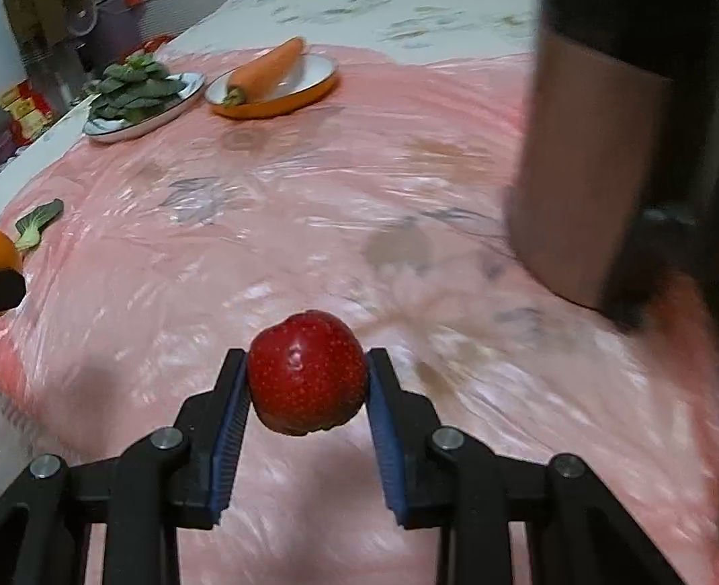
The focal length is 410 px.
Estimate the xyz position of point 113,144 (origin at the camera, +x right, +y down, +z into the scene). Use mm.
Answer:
(-313, -186, 438)

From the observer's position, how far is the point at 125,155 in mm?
398

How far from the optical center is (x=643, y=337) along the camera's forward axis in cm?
21.3

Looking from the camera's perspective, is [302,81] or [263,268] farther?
[302,81]

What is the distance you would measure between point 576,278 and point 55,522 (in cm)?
27.2

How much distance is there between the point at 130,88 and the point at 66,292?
0.964 ft

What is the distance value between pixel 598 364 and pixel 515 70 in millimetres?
354

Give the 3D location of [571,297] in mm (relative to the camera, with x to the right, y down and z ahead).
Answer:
(140, 6, 248)

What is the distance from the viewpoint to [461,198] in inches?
12.18

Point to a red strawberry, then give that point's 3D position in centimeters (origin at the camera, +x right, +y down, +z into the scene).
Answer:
(306,380), at (-1.3, 2.2, 10.2)

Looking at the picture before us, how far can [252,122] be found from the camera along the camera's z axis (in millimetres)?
426

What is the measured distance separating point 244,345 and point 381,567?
0.468ft

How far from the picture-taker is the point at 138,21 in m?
1.666

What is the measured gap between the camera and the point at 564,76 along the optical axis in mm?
174

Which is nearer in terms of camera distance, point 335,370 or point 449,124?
point 335,370

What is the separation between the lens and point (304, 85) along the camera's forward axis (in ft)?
1.483

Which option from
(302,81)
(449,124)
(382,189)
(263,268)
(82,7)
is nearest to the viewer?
(263,268)

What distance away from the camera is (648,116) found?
14.8 cm
